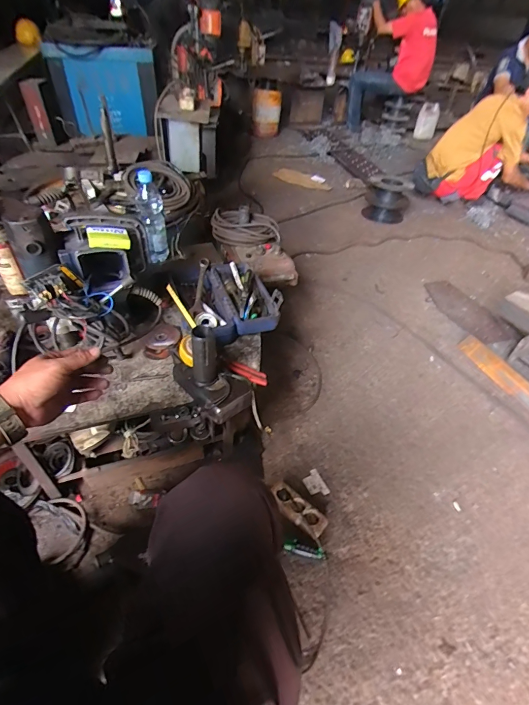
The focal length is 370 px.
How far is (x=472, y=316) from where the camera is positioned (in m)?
1.531

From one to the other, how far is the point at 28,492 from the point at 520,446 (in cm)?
133.7

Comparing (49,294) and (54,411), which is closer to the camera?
(54,411)

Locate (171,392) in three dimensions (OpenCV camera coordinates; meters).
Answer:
(-0.204, 0.087, 0.820)

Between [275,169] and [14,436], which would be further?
[275,169]

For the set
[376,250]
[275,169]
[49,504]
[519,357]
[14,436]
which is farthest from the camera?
[275,169]

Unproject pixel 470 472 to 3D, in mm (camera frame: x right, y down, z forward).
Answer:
(580, 338, 1052)

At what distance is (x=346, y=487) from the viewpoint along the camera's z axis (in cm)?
100.9

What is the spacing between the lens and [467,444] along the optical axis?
111.5cm

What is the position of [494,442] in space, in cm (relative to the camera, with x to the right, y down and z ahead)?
(68.8, 27.0, 112.0)

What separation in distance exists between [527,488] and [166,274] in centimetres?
114.5

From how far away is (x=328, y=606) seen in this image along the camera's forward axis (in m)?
0.811

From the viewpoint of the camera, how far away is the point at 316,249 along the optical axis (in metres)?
1.876

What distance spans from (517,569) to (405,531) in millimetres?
254

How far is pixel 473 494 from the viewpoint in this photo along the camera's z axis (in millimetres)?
1012

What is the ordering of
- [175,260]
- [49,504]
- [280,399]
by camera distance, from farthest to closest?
1. [280,399]
2. [175,260]
3. [49,504]

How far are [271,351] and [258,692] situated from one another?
1056 mm

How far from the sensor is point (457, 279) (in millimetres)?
1760

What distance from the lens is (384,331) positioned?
1456 mm

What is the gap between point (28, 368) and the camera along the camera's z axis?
18.49 inches

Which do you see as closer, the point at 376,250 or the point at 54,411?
the point at 54,411

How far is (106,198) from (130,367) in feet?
2.036

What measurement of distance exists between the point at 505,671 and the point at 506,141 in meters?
2.281
